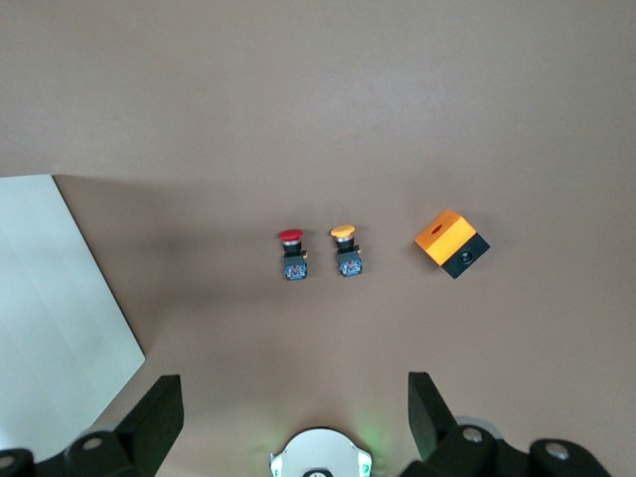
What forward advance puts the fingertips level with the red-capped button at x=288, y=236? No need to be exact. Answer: 44 cm.
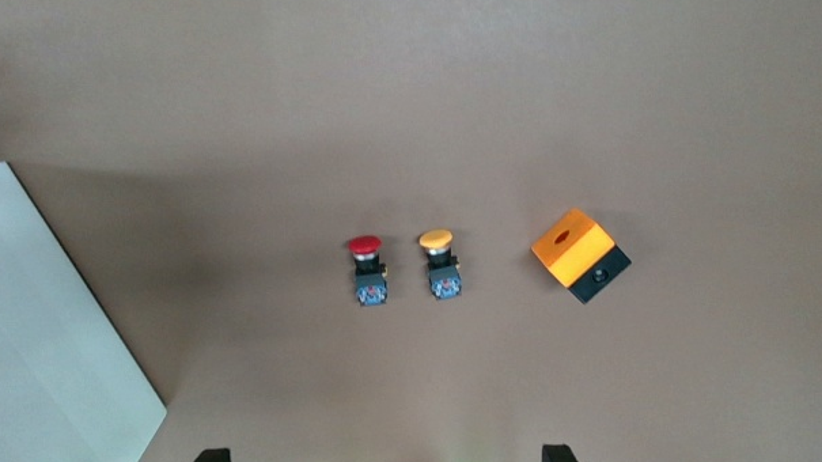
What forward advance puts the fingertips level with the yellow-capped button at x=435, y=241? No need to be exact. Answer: 44 cm.
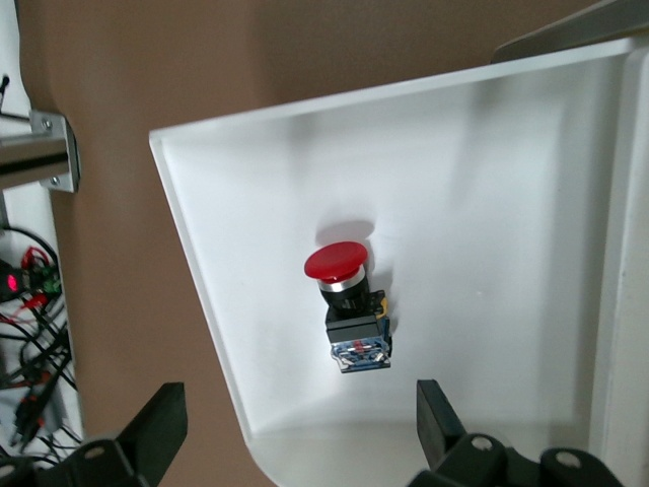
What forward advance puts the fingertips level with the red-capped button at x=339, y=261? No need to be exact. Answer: 7 cm.
